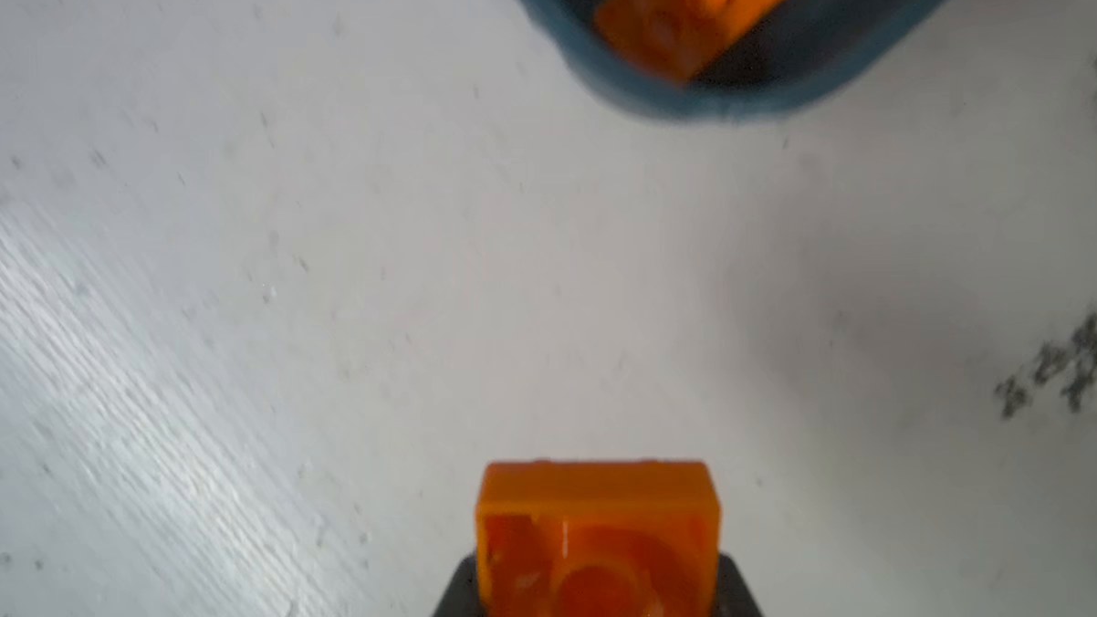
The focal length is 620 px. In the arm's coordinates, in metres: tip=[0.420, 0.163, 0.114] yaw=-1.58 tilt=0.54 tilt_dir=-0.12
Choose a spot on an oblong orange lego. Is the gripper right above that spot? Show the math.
Oblong orange lego: at (600, 512)
Going straight down, the gripper lands at: (589, 585)
Gap right in the picture ≈ 0.000 m
Gap up in the picture ≈ 0.016 m
Picture right, in the arm's axes = (cos(yaw), sin(yaw)) = (cos(-1.58), sin(-1.58)) = (-0.009, -1.000)
Picture up, in the arm's axes = (-sin(yaw), cos(yaw)) = (1.000, -0.009)
Move = gap right × picture right + gap up × picture up = 0.000 × (-0.009, -1.000) + 0.016 × (1.000, -0.009) = (0.016, 0.000) m
Goal = tip + move = (0.420, 0.163) + (0.016, 0.000) = (0.436, 0.163) m
Distance to move = √(0.016² + 0.000²) = 0.016 m
Lined up (within 0.02 m)? 0.016 < 0.02, so yes
